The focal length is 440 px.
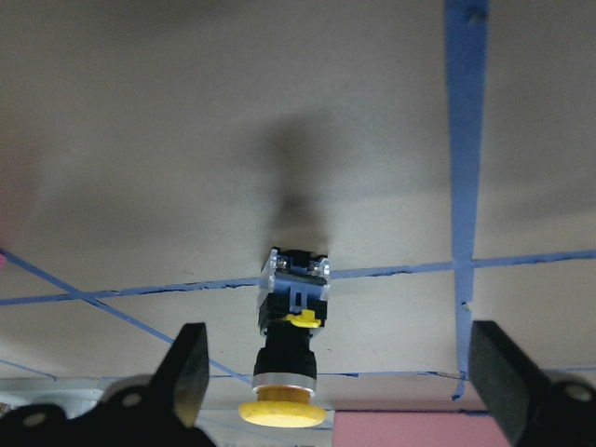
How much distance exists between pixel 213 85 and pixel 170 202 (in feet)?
0.237

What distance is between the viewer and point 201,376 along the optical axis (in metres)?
0.136

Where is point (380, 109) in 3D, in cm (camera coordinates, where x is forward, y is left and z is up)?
(13.2, -2.3, 3.4)

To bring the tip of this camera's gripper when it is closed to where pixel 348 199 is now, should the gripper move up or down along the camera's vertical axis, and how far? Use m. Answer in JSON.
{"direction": "up", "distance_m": 0.048}

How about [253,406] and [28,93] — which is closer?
[28,93]

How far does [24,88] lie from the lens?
0.132m

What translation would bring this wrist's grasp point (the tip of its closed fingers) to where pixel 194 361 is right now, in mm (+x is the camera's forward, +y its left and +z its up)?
(-31, 44, -3)

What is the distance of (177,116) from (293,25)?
0.051 metres

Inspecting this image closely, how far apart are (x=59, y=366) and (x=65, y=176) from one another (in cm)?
40.5

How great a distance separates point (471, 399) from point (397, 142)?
48.9 centimetres

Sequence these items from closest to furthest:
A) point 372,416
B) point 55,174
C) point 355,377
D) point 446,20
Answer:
point 446,20
point 55,174
point 355,377
point 372,416

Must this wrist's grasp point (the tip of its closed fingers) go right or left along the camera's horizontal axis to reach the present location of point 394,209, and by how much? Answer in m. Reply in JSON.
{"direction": "right", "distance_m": 0.025}

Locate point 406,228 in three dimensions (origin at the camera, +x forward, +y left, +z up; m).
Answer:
(0.192, -0.044, -0.003)

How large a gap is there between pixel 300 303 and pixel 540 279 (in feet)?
0.426

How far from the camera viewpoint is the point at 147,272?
0.249 metres

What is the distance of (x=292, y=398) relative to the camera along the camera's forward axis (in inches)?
7.20

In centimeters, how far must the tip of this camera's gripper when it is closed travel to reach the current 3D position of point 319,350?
22.8

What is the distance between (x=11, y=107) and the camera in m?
0.140

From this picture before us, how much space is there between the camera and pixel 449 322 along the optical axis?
296 millimetres

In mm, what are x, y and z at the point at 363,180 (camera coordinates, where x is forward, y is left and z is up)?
(163, -22, 16)

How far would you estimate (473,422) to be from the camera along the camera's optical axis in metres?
0.607

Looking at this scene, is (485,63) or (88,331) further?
(88,331)

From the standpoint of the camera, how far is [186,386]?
121mm

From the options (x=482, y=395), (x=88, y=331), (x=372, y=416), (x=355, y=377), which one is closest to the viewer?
(x=482, y=395)

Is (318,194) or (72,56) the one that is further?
(318,194)

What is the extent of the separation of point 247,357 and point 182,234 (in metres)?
0.234

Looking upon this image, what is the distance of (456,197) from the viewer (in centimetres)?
17.0
